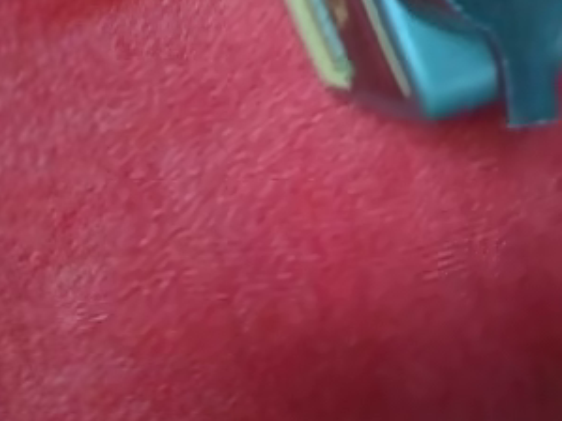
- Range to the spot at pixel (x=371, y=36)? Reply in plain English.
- Depth: 23.1 cm.
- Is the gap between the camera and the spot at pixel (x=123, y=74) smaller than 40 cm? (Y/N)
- Y
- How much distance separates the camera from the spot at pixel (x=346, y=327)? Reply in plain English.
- 32.8 cm or so.
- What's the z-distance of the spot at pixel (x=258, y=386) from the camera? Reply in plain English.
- The spot at pixel (x=258, y=386) sits about 32.6 cm away.
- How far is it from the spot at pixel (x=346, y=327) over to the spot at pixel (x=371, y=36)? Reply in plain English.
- 11.9 cm or so.
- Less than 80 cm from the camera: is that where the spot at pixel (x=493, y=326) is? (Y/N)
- Y
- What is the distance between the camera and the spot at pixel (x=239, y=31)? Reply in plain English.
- The spot at pixel (x=239, y=31) sits about 30.9 cm away.
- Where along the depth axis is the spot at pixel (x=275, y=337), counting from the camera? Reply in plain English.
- That's 32.4 cm.
